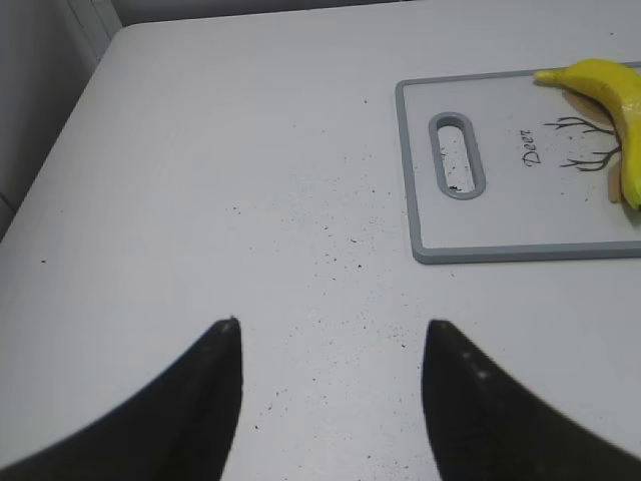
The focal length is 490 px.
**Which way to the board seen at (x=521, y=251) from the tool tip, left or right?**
Right.

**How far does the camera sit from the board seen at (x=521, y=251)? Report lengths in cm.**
Approx. 37.6 centimetres.

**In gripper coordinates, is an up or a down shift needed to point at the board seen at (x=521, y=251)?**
Down.

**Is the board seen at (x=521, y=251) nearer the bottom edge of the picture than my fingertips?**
No.

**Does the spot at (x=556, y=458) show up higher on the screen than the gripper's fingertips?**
No.

